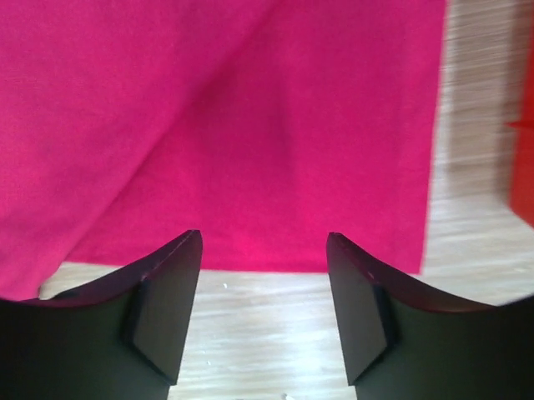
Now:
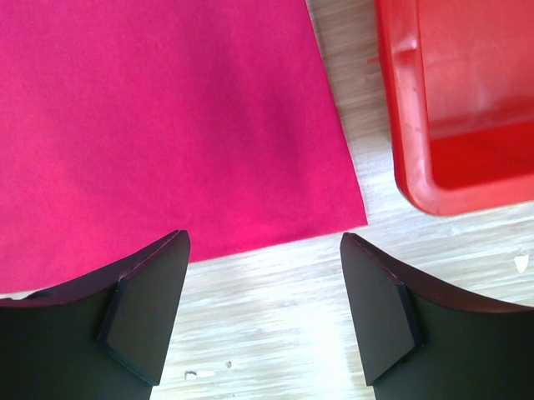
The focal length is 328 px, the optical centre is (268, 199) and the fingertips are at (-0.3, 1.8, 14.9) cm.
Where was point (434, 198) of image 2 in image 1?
out of view
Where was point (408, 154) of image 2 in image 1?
out of view
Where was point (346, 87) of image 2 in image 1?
[468, 144]
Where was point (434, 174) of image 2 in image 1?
out of view
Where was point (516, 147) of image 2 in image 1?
out of view
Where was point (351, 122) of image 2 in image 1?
[464, 178]
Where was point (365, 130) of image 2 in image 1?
[475, 188]
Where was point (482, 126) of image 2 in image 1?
out of view
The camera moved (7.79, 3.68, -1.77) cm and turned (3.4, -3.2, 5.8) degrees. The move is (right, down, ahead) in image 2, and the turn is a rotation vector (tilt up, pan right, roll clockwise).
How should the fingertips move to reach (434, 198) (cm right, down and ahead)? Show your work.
Same point in image 1: out of view, so can't triangulate
Estimated depth ≈ 14.5 cm
Right of the camera = (x - centre x) · depth / focal length = (434 - 268) · 14.5 / 328 = 7.3 cm
Down from the camera = (y - centre y) · depth / focal length = (198 - 199) · 14.5 / 328 = 0.0 cm
From the fingertips = (right, down, depth) - fingertips = (7.3, 0.0, 14.5) - (-0.3, 1.8, 14.9) = (7.6, -1.8, -0.4) cm
Would the fingertips close on that exact spot? no
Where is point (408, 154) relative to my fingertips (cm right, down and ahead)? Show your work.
Same point in image 1: out of view, so can't triangulate
Estimated depth ≈ 13.9 cm
Right of the camera = (x - centre x) · depth / focal length = (408 - 268) · 13.9 / 328 = 5.9 cm
Down from the camera = (y - centre y) · depth / focal length = (154 - 199) · 13.9 / 328 = -1.9 cm
From the fingertips = (right, down, depth) - fingertips = (5.9, -1.9, 13.9) - (-0.3, 1.8, 14.9) = (6.2, -3.7, -1.0) cm
Would the fingertips close on that exact spot? no
